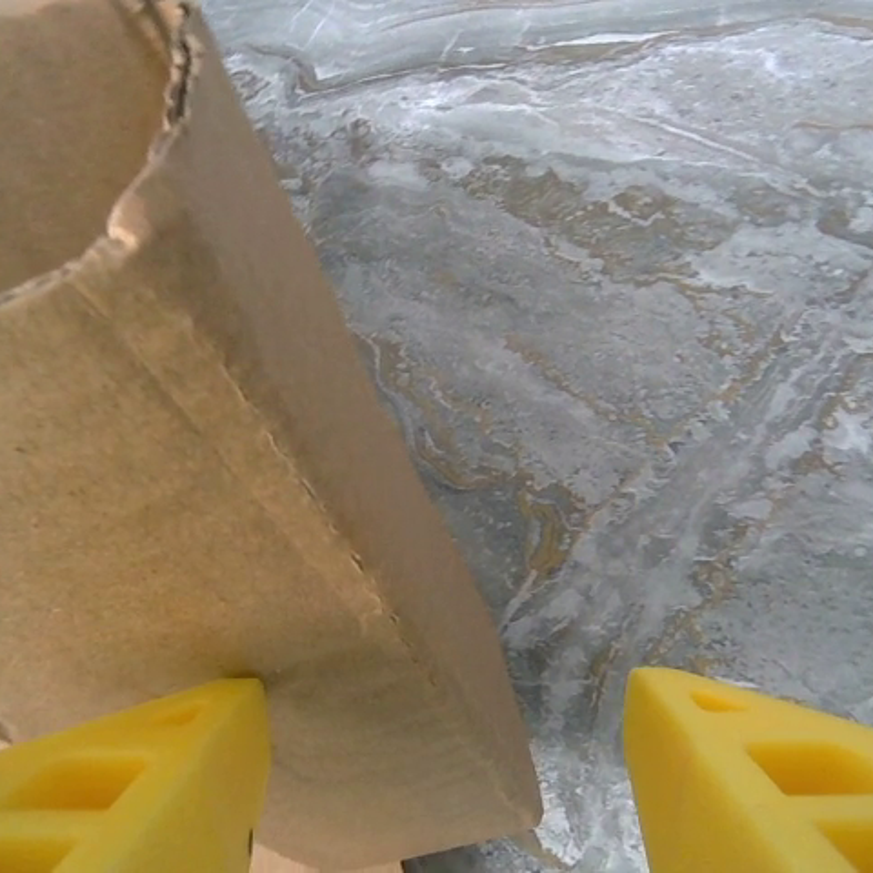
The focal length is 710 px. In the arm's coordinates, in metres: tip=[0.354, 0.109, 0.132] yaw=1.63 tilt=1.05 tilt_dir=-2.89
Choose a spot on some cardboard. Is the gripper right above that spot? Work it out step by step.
Cardboard: pixel (137, 482)
Where the gripper would land: (592, 797)
Error right in the picture ≈ -0.015 m
Error up in the picture ≈ 0.014 m
Picture right, in the arm's axes = (cos(yaw), sin(yaw)) = (cos(1.63), sin(1.63)) = (-0.059, 0.998)
Picture up, in the arm's axes = (-sin(yaw), cos(yaw)) = (-0.998, -0.059)
Move = error right * picture right + error up * picture up = -0.015 * (-0.059, 0.998) + 0.014 * (-0.998, -0.059) = (-0.013, -0.016) m
New position = tip + move = (0.354, 0.109) + (-0.013, -0.016) = (0.341, 0.093) m
Distance to move = sqrt((-0.013)^2 + (-0.016)^2) = 0.021 m
Lined up (within 0.02 m)? 0.021 >= 0.02, so no
